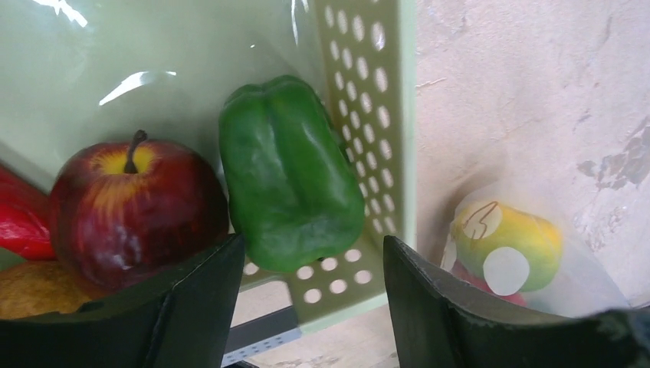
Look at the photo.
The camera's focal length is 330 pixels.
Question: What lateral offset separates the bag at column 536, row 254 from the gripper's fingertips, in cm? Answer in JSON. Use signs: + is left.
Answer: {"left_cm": -14.4}

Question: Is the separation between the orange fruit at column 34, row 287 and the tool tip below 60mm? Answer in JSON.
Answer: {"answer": false}

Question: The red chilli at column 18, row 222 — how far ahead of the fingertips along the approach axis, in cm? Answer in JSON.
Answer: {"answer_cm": 0.6}

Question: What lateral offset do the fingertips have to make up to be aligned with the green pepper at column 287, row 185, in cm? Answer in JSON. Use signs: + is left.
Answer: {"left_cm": 1.1}

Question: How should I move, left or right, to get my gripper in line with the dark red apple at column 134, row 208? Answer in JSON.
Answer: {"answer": "left"}

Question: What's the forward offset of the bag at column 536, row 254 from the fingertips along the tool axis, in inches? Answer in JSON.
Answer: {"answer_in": 1.2}

